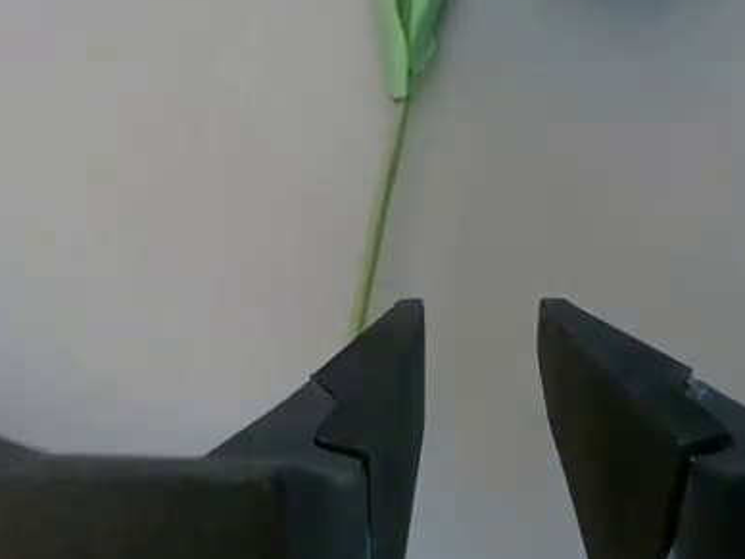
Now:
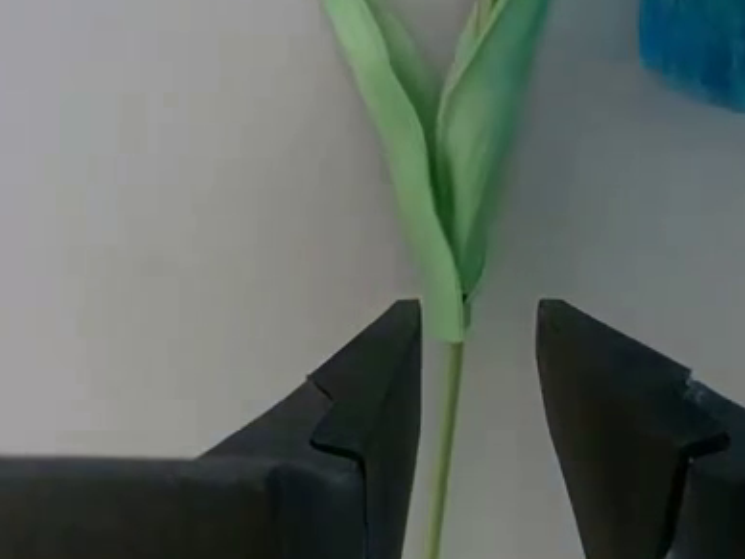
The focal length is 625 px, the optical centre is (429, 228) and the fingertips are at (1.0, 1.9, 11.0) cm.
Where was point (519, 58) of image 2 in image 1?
out of view
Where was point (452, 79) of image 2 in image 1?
out of view
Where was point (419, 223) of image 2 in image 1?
[384, 14]
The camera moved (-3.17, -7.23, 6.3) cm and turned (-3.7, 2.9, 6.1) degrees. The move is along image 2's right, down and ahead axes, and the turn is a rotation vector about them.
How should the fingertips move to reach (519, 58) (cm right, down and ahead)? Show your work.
In image 1: out of view, so can't triangulate
Depth ≈ 13.0 cm
Right of the camera = (x − centre x) × depth ÷ focal length = (519 − 429) × 13.0 ÷ 625 = 1.9 cm
Down from the camera = (y − centre y) × depth ÷ focal length = (58 − 228) × 13.0 ÷ 625 = -3.5 cm
Offset = (right, down, depth) − fingertips = (1.9, -3.5, 13.0) − (1.0, 1.9, 11.0) = (0.9, -5.4, 2.0) cm
Between the fingers? no
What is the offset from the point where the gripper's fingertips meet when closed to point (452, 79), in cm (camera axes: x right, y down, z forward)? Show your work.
In image 1: out of view, so can't triangulate
Depth ≈ 12.9 cm
Right of the camera = (x − centre x) × depth ÷ focal length = (452 − 429) × 12.9 ÷ 625 = 0.5 cm
Down from the camera = (y − centre y) × depth ÷ focal length = (79 − 228) × 12.9 ÷ 625 = -3.1 cm
Offset = (right, down, depth) − fingertips = (0.5, -3.1, 12.9) − (1.0, 1.9, 11.0) = (-0.5, -5.0, 1.9) cm
Between the fingers? no
